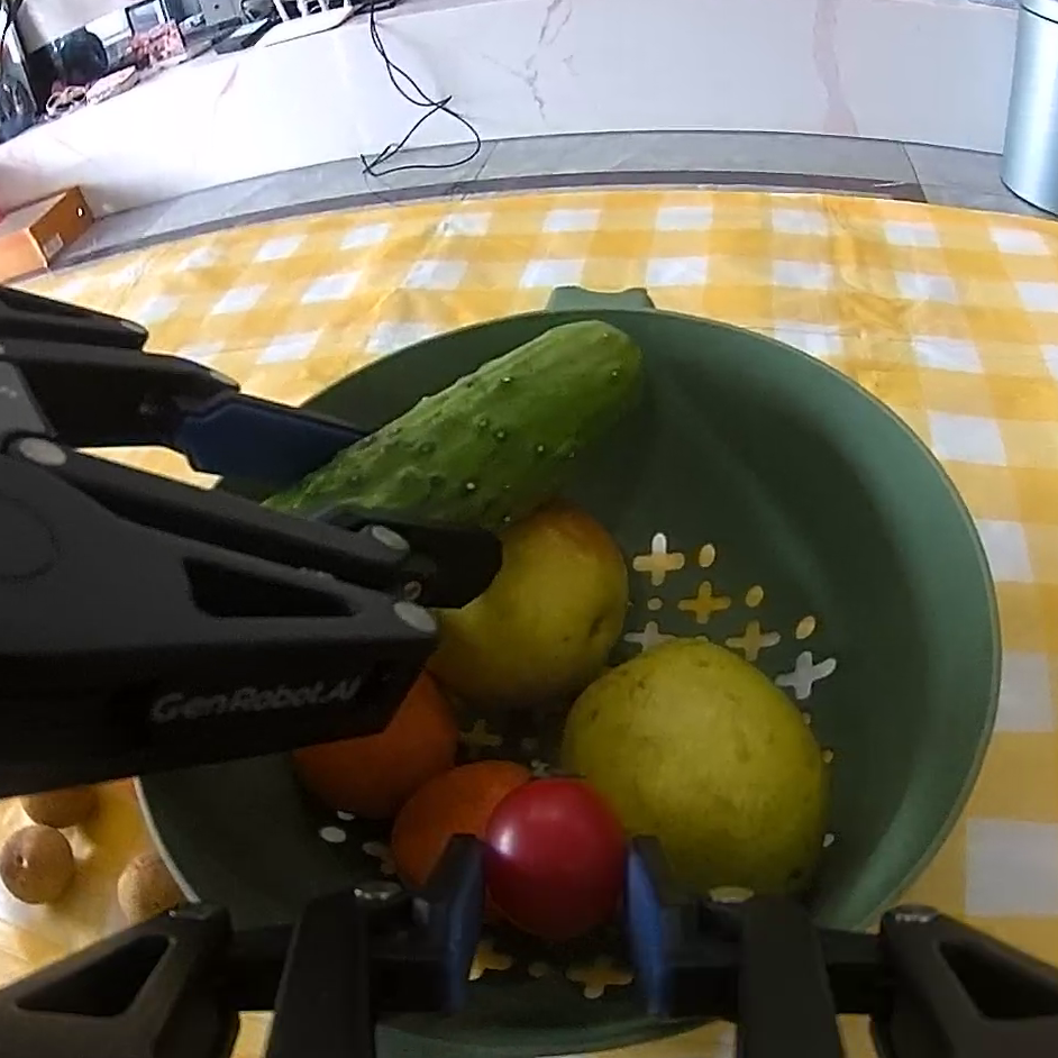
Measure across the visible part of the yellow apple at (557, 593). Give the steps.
True span ≈ 5.8 cm
Edge pixels: (470, 703), (607, 532)
Span in the image = √((607 − 470)² + (703 − 532)²) = 219 px
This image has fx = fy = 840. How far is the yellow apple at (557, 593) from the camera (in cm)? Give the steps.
Distance from the camera = focal length × true span / span in the image = 840 × 5.8 / 219 = 22.2 cm
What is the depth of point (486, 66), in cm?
132.3
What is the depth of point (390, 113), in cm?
142.6
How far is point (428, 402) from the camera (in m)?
0.189
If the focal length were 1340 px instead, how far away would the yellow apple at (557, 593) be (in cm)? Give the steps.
Distance from the camera = focal length × true span / span in the image = 1340 × 5.8 / 219 = 35.5 cm
